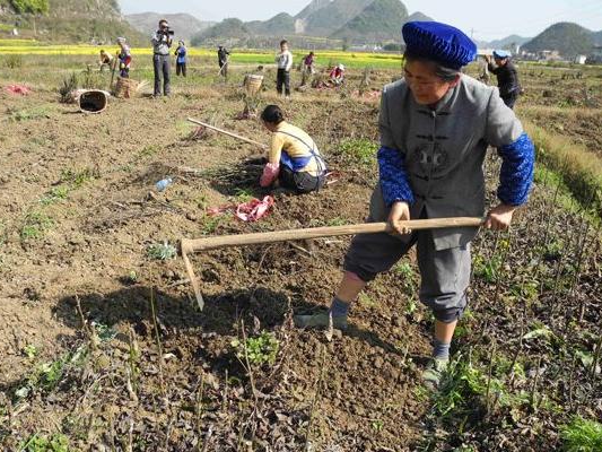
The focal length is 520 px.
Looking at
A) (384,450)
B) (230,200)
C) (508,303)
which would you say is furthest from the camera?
(230,200)

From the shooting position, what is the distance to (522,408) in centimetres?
255

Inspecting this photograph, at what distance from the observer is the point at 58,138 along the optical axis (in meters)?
7.57

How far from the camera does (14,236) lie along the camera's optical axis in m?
4.22

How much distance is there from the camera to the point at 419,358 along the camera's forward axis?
9.66 feet

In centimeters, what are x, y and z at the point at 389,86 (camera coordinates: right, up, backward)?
(41, 66, -244)

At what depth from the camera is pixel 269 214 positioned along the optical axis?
189 inches

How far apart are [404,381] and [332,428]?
54cm

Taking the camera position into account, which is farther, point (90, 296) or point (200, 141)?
point (200, 141)

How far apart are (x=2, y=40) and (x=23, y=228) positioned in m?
48.5

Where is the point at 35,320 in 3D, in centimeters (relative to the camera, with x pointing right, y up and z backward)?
(-159, -56, -305)

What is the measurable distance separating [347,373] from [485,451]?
2.47 ft

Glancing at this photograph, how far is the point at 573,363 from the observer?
2813 mm

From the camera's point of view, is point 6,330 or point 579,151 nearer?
point 6,330

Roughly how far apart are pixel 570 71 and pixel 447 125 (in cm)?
5049

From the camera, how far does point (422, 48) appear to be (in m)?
2.06

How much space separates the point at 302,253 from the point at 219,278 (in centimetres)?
71

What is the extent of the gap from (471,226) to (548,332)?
112cm

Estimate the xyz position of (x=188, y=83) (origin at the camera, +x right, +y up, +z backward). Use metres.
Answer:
(-3.57, 4.51, -16.23)

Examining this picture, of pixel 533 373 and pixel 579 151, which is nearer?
pixel 533 373

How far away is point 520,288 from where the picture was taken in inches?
147

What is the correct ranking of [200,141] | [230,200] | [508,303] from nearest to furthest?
[508,303]
[230,200]
[200,141]

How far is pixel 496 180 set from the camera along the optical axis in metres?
6.41
